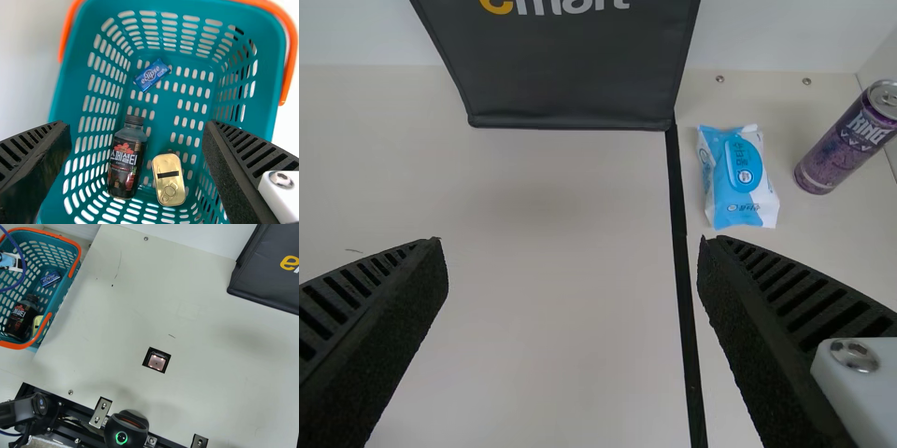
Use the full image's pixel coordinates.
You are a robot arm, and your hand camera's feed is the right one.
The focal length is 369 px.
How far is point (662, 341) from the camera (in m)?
0.415
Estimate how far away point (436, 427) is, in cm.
37.5
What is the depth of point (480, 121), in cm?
52.1
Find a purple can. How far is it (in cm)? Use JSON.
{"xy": [850, 140], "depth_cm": 40.4}
